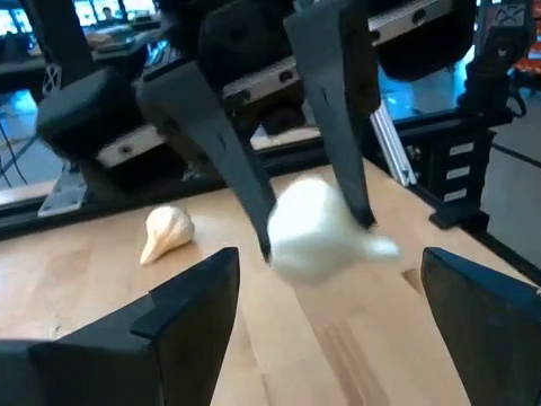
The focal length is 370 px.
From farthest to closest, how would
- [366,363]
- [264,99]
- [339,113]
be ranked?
[366,363]
[264,99]
[339,113]

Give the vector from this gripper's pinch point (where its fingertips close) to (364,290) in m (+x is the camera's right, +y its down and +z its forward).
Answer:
(0.062, 0.055, 0.198)

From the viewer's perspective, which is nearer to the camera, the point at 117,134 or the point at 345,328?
the point at 117,134

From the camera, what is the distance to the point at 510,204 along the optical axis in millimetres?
1623

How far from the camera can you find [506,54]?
20.24 inches

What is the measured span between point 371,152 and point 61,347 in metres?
0.523

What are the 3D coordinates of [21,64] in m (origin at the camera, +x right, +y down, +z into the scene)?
(-0.581, -0.324, 0.902)

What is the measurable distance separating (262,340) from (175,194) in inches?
10.87

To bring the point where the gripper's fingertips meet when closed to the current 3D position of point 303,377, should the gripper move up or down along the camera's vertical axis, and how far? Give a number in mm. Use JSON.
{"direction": "down", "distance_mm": 98}

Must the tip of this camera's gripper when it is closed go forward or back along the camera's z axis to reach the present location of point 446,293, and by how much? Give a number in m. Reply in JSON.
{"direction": "back", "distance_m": 0.018}

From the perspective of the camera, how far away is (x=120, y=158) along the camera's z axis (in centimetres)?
17.6

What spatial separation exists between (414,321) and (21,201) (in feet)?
1.705

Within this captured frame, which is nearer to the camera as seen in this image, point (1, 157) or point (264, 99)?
point (264, 99)

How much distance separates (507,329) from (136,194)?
0.177m

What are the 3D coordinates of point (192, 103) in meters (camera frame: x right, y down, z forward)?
(-0.029, -0.037, 0.140)

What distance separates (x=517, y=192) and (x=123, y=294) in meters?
1.920

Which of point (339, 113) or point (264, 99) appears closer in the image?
point (339, 113)

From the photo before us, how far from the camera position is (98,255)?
0.410 m

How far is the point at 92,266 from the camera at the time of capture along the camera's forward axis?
39.3 cm

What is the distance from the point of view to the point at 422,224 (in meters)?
0.374

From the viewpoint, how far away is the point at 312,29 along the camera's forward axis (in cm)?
12.9

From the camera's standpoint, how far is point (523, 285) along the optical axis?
0.075 meters

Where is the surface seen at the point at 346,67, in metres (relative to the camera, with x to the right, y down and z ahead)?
(0.028, -0.050, 0.132)

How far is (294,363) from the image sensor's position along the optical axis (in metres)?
0.255

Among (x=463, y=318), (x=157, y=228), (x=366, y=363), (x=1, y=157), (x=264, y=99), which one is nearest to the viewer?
(x=463, y=318)

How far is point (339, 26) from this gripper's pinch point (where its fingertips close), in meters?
0.085

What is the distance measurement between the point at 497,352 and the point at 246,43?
0.141m
